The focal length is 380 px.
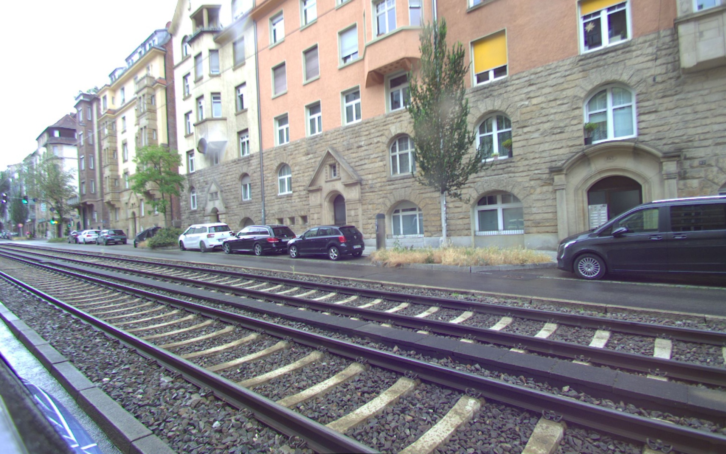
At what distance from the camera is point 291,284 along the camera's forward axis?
9760 mm

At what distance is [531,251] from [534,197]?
296 centimetres

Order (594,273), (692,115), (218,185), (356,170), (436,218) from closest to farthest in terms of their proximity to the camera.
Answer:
1. (594,273)
2. (692,115)
3. (436,218)
4. (356,170)
5. (218,185)

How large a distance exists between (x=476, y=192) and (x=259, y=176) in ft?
52.3

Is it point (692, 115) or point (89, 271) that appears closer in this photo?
point (692, 115)

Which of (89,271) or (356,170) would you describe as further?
(356,170)

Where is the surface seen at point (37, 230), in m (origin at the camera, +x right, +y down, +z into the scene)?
(-65.76, 1.06, 77.60)

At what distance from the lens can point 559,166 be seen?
540 inches

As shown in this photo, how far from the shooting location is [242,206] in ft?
91.6

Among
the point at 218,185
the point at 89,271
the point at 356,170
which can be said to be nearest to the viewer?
the point at 89,271

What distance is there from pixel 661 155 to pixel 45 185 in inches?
2430

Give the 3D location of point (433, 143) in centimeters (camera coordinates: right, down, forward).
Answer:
(281, -294, 1393)

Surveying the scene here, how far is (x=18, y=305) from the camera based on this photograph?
313 inches

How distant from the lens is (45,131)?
226ft

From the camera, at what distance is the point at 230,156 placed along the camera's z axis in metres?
28.9

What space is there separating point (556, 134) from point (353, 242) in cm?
876

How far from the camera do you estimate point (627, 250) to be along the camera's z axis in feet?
29.0

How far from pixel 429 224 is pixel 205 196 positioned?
20.8 metres

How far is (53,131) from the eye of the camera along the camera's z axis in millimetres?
68546

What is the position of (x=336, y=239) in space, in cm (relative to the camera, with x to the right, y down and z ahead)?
(-85, 54, 1552)

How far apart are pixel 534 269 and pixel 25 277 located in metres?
17.7

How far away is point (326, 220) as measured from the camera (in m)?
22.3

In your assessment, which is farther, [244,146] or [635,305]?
[244,146]
